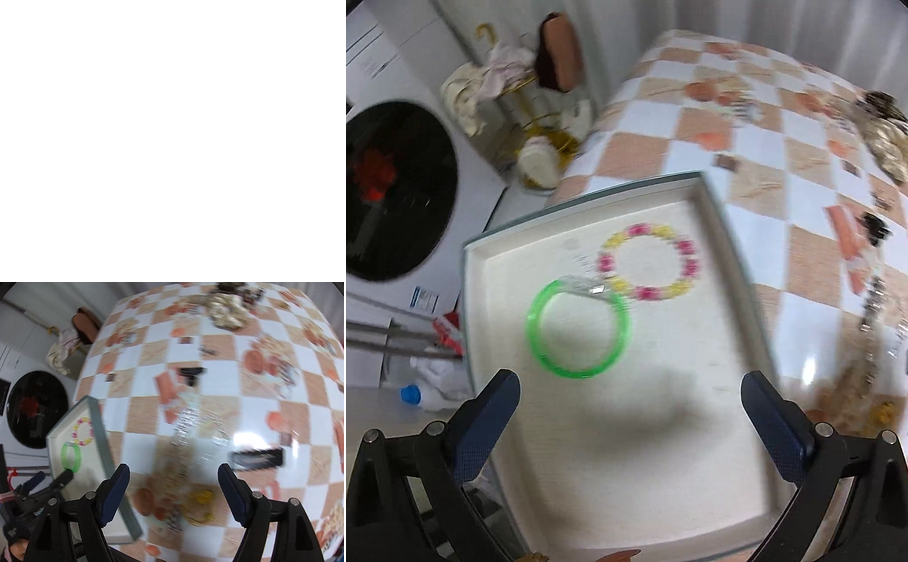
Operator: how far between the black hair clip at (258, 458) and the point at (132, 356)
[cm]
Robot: ~30.2 cm
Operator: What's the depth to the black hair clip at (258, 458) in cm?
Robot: ~16.9 cm
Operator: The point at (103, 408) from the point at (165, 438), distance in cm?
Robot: ~15.2 cm
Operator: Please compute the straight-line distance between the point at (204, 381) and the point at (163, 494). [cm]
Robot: ~19.0 cm
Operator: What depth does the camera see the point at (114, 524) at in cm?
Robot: ~21.2 cm
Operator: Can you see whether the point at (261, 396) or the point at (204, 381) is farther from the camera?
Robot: the point at (204, 381)
